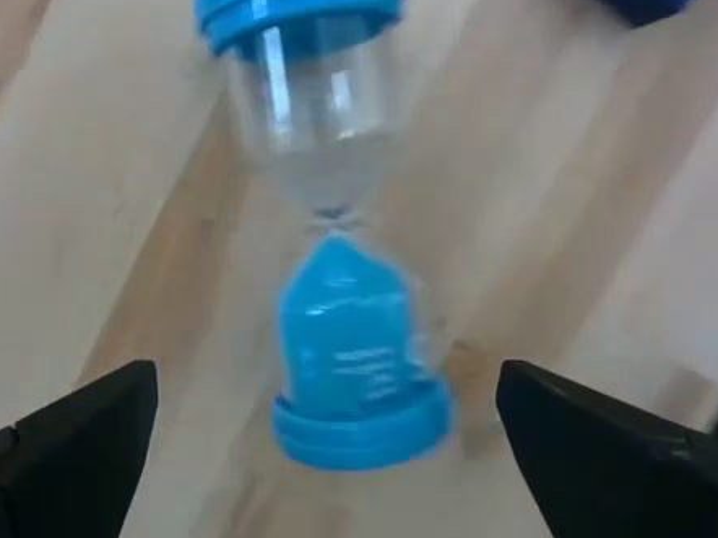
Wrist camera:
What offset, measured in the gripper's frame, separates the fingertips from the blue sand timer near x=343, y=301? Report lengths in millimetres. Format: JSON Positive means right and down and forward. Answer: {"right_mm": 1, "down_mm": -18, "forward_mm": 0}
